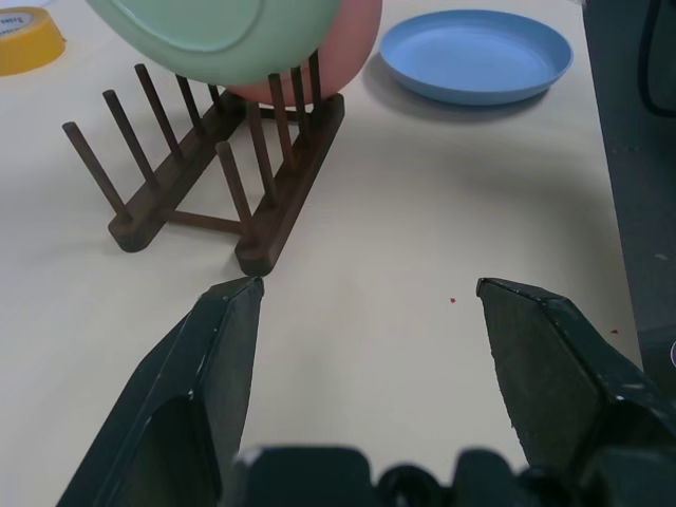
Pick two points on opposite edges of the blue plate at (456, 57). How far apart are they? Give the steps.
Real size ≈ 18.4 cm
Opposite edges: (383, 57), (571, 57)
Size in the image = 571 − 383 = 188 px
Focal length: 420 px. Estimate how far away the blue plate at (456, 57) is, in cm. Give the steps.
Distance from the camera = focal length × real size ÷ size in the image = 420 × 18.4 ÷ 188 = 41.1 cm
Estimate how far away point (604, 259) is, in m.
0.267
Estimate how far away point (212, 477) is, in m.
0.067
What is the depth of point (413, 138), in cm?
36.2
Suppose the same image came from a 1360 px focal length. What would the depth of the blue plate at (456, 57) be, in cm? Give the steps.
Distance from the camera = focal length × real size ÷ size in the image = 1360 × 18.4 ÷ 188 = 133.1 cm
